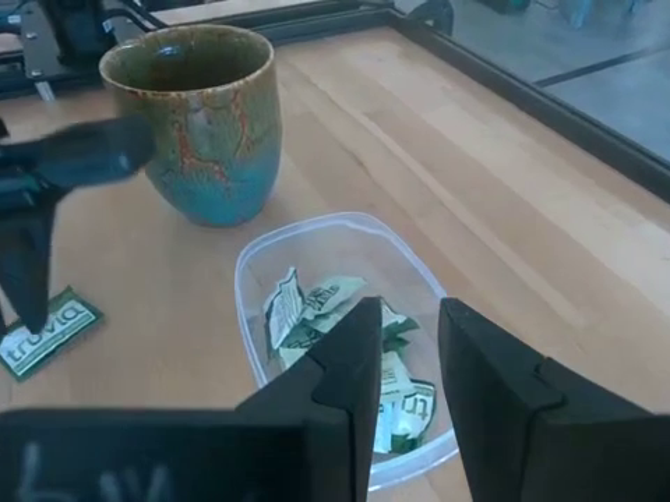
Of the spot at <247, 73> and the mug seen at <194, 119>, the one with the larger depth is the spot at <247, 73>.
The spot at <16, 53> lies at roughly 49.7 cm from the camera.
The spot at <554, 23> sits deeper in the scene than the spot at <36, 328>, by 275.9 cm.
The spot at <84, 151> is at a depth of 18.9 cm.
